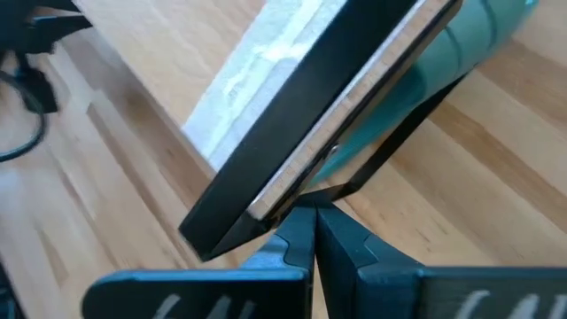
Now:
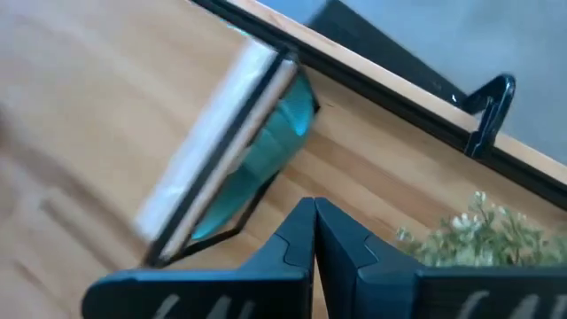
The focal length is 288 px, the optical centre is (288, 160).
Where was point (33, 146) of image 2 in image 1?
[85, 36]
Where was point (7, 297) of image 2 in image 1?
[51, 205]
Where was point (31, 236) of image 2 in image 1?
[75, 143]
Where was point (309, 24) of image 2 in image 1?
out of view
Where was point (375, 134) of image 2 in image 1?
out of view
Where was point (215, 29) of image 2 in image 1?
out of view
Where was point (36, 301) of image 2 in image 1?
[74, 218]
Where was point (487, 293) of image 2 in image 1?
on the gripper
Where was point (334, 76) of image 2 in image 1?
out of view
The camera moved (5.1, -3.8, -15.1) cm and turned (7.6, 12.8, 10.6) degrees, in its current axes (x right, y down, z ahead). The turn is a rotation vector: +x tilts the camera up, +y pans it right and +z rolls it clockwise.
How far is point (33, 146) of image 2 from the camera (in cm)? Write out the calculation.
Same point in image 1: (85, 36)
Lens distortion: small
Corrected for the turn = (85, 36) rotated by (-7.6, -12.8, -10.6) degrees = (-40, 109)
Shift in x = -40 − 33 = -73 px
Pixels from centre = -40 − 288 = -328 px
Depth = (focal length × move right − pixels from centre × move ahead) ÷ shift = (288 × 5.1 − (-328) × (-15.1)) ÷ (-73) = (1468.8 − 4952.8) ÷ (-73) = -3484 ÷ (-73) = 47.7 cm
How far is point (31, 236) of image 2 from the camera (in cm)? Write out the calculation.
Same point in image 1: (75, 143)
Lens distortion: small
Corrected for the turn = (75, 143) rotated by (-7.6, -12.8, -10.6) degrees = (-45, 238)
Shift in x = -45 − 31 = -76 px
Pixels from centre = -45 − 288 = -333 px
Depth = (focal length × move right − pixels from centre × move ahead) ÷ shift = (288 × 5.1 − (-333) × (-15.1)) ÷ (-76) = (1468.8 − 5028.3) ÷ (-76) = -3559.5 ÷ (-76) = 46.8 cm
